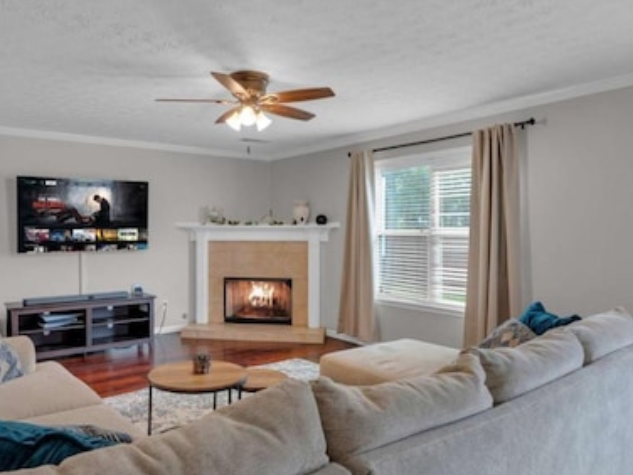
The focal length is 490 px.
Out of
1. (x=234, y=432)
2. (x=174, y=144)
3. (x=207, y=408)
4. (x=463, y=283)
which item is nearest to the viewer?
(x=234, y=432)

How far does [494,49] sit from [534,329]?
65.0 inches

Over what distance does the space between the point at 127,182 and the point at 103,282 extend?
116 cm

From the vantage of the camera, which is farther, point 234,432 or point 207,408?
point 207,408

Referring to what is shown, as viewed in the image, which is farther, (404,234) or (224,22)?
(404,234)

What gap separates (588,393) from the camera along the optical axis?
6.22 ft

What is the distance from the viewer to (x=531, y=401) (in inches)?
65.3

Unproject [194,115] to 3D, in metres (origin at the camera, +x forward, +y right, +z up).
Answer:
(4.36, -1.12, 1.11)

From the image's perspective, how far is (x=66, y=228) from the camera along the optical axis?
4971 mm

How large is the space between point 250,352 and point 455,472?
3977 millimetres

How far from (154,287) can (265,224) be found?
1.54 m

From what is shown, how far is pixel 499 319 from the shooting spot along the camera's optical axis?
14.2 ft

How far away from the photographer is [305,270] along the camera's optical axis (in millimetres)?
5932

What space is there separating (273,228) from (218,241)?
0.73 m

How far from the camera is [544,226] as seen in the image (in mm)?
4152

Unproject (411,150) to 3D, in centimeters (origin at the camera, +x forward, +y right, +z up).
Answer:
(507, 93, 87)

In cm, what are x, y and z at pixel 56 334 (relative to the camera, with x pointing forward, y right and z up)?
(494, -276, -102)

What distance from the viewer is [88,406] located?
227 cm

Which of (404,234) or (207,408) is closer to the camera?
(207,408)

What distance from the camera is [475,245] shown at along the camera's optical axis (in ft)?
14.7

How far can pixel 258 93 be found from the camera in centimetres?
325

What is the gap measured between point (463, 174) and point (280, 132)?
6.25ft

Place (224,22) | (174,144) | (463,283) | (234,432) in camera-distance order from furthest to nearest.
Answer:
(174,144) > (463,283) > (224,22) > (234,432)
